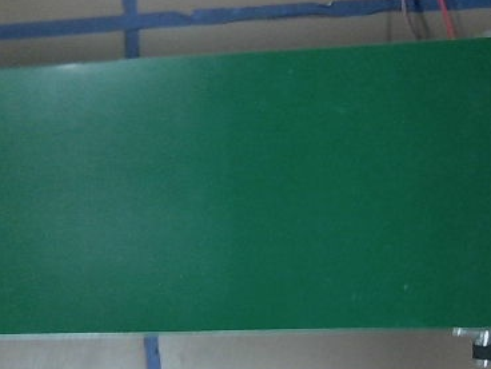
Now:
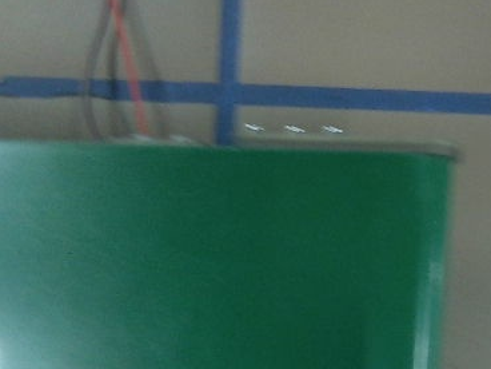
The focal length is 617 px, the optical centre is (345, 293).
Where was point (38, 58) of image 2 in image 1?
out of view
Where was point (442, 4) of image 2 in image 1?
out of view
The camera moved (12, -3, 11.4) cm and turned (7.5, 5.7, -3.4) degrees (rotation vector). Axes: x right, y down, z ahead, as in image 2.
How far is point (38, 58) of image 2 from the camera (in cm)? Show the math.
Match in image 1: out of view, so can't triangulate
Depth by eye: about 28.5 cm
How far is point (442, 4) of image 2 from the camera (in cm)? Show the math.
Match in image 1: out of view, so can't triangulate
Depth by eye: about 28.1 cm
